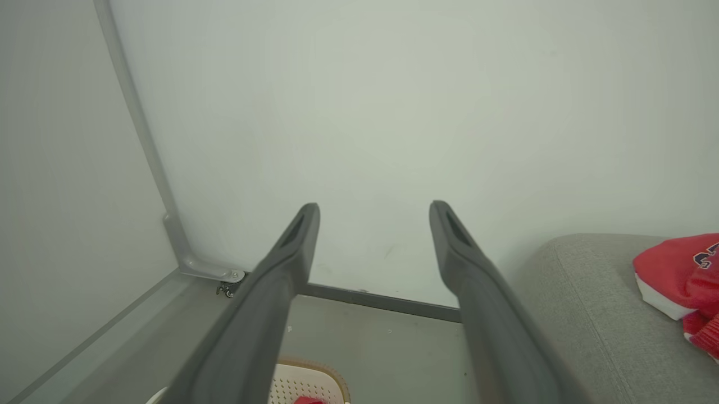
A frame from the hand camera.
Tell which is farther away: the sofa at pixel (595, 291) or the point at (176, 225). The point at (176, 225)
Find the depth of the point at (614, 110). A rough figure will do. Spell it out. Forty-one centimetres
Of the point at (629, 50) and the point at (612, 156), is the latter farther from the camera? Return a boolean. True
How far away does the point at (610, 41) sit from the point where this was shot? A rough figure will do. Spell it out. Thirty-seven centimetres
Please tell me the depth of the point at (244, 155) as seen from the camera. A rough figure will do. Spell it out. Sixty-three centimetres
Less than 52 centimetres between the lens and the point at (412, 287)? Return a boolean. False
